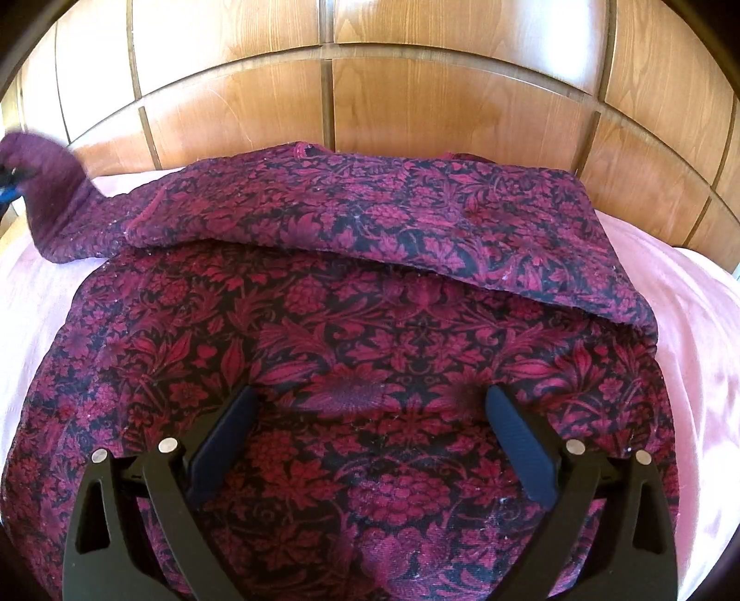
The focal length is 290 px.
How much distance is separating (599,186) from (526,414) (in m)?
0.476

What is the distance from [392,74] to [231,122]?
245 mm

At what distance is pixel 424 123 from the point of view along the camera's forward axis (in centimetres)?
31.8

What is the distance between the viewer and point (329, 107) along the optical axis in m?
0.311

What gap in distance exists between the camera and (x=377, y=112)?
0.314 m

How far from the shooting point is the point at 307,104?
12.12 inches

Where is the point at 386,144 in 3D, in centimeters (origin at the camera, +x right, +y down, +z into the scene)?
(2.4, -23.9, 34.8)

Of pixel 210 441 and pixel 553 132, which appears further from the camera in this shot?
pixel 553 132

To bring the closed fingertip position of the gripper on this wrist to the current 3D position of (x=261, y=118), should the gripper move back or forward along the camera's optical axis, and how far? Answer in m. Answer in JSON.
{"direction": "forward", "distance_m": 0.192}

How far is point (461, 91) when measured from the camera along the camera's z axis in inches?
10.82

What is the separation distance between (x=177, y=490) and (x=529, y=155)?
48.2 centimetres

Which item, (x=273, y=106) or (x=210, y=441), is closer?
(x=210, y=441)

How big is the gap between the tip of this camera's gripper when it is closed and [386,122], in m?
0.356

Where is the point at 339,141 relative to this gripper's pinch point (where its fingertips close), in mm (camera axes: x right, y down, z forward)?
(-44, -281, 220)

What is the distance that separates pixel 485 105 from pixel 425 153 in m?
0.116

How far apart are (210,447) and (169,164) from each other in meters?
0.531

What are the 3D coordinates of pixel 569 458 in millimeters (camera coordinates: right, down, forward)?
(56, 41, 58)

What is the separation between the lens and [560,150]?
303 millimetres

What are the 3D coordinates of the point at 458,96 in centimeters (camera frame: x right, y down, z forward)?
(11.8, -28.7, 28.2)

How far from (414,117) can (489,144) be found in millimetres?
114

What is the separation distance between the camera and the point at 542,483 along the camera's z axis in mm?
58

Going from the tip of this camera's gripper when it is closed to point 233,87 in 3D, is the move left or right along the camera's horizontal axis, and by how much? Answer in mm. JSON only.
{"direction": "left", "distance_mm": 199}

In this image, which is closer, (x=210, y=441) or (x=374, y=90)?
(x=210, y=441)

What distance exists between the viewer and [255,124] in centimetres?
32.8

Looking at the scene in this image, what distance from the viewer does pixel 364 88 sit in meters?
0.287
